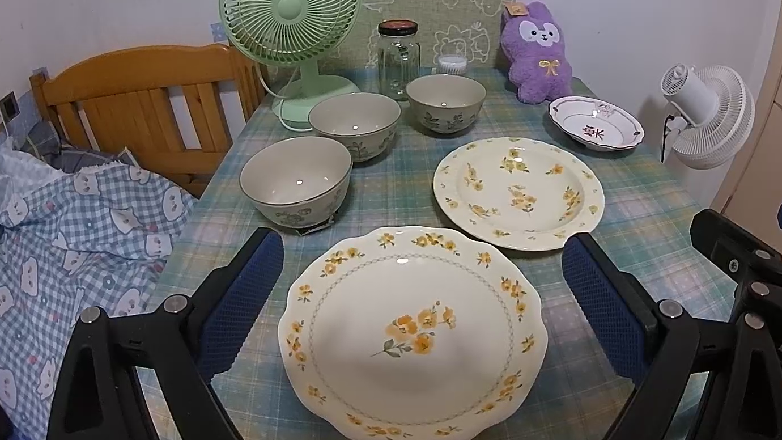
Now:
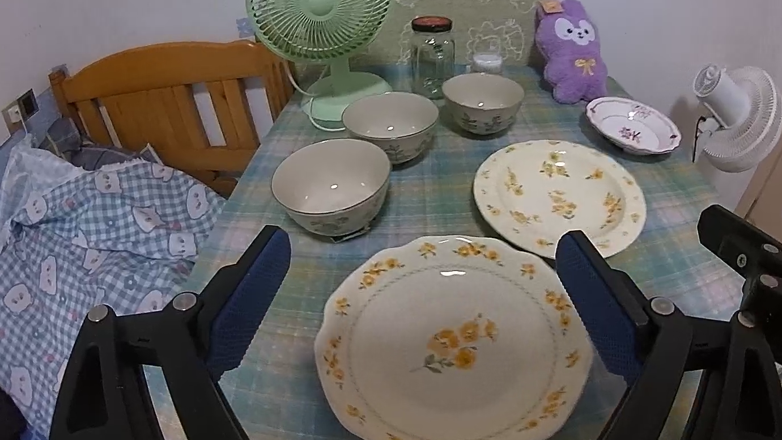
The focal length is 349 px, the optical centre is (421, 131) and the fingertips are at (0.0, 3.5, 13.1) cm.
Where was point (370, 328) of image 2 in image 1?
[331, 313]
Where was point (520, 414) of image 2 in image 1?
[477, 397]
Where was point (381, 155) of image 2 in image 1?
[343, 151]
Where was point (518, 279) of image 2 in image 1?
[474, 268]
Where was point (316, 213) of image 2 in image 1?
[279, 204]
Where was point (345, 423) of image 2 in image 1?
[306, 403]
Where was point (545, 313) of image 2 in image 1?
[501, 300]
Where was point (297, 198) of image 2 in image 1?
[263, 192]
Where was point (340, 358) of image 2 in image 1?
[302, 341]
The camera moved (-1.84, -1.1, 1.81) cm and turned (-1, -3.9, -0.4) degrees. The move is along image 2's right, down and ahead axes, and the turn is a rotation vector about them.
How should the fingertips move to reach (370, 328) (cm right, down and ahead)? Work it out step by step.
In image 1: (331, 313)
Lens distortion: significant, but it mostly cancels in the depth
Without the rotation = (331, 313) rotated by (1, 3.9, 0.4) degrees = (355, 302)
Parallax in y = 302 - 328 = -26 px
Pixels from centre = 302 - 131 = 171 px
Depth = (focal length * move down - pixels from centre * move ahead) / parallax = (349 * (-1.1) - 171 * 1.81) / (-26) = (-383.9 - 309.51) / (-26) = -693.41 / (-26) = 26.7 cm
Right of the camera ≈ -4.4 cm
Down from the camera ≈ 17.1 cm
Offset = (right, down, depth) - fingertips = (-4.4, 17.1, 26.7) - (0.0, 3.5, 13.1) = (-4.4, 13.6, 13.6) cm
Between the fingers? no
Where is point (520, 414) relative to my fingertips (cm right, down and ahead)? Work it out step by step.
In image 1: (477, 397)
Lens distortion: too large to triangulate
Depth ≈ 18.5 cm
Right of the camera ≈ 7.3 cm
Down from the camera ≈ 20.7 cm
Offset = (right, down, depth) - fingertips = (7.3, 20.7, 18.5) - (0.0, 3.5, 13.1) = (7.3, 17.2, 5.4) cm
Between the fingers? no
